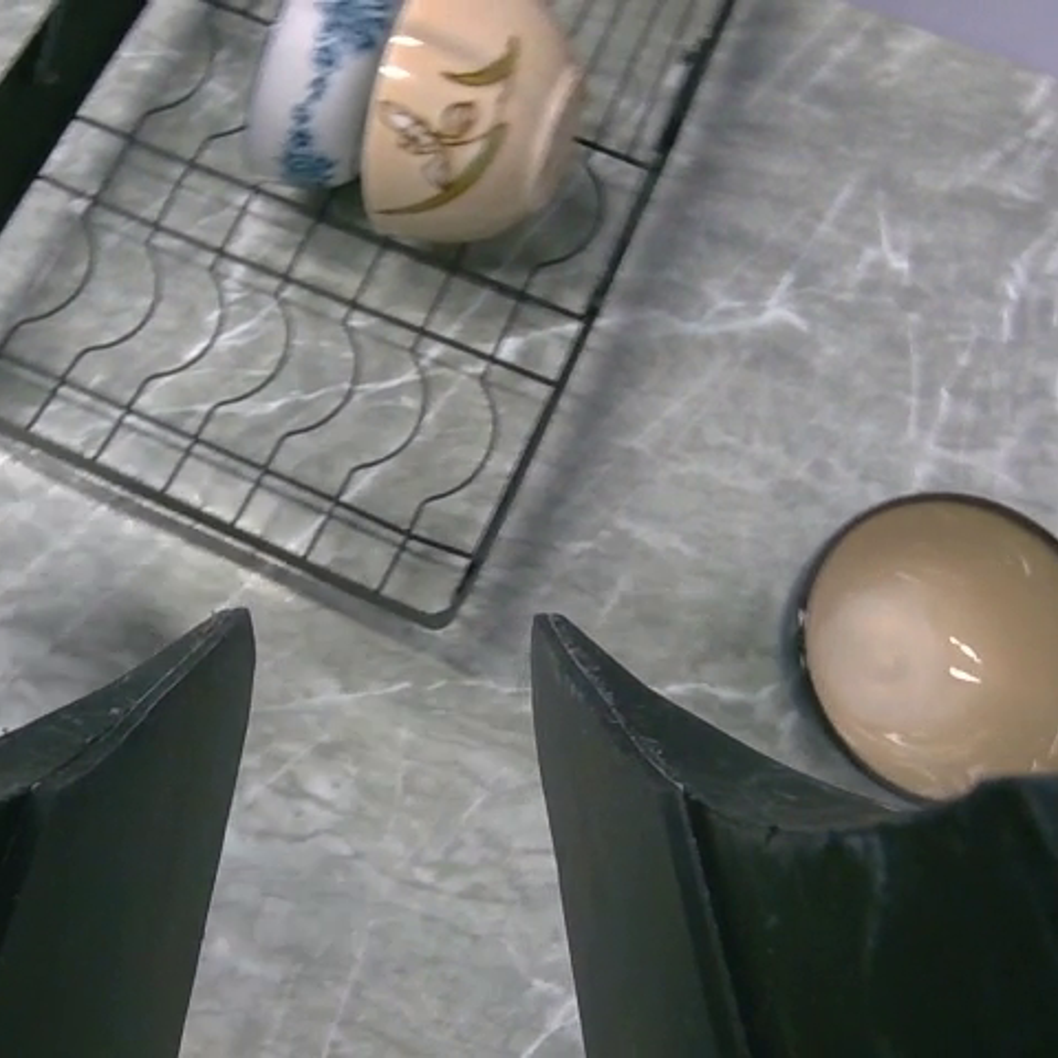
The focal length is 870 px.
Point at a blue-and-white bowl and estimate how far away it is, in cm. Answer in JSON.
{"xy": [325, 45], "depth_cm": 33.7}
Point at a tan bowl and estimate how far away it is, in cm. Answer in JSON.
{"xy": [477, 93], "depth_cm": 33.0}
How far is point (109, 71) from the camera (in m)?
0.466
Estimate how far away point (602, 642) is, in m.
0.395
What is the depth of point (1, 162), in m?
0.397
